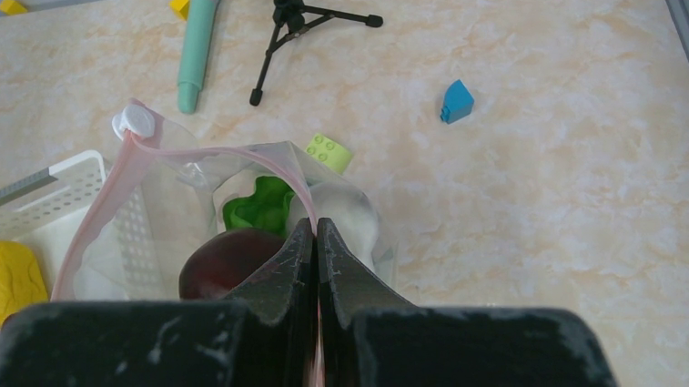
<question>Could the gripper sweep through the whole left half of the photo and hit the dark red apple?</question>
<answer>Yes.</answer>
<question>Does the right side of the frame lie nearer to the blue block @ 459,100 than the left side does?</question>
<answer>Yes.</answer>
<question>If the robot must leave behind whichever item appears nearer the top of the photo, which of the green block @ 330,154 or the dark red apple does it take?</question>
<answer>The dark red apple.</answer>
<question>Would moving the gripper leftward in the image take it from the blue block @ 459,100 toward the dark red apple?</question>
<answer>Yes.</answer>
